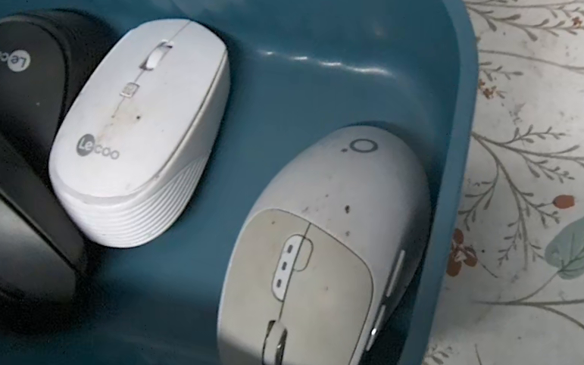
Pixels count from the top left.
Question: depth from camera for the grey mouse at (314, 279)
I need it in cm.
Answer: 17.2

Question: Tell me the distance from the camera to the spot at (510, 358). I need it in cm.
Answer: 18.0

Question: By what amount is the ribbed white mouse at (140, 127) deeper than the spot at (289, 194) in cm?
Answer: 3.8

Question: Would you say the spot at (141, 126) sits under 14 cm away from the camera? Return a boolean.
Answer: False

Question: depth from camera for the spot at (148, 319)
I need it in cm.
Answer: 23.5

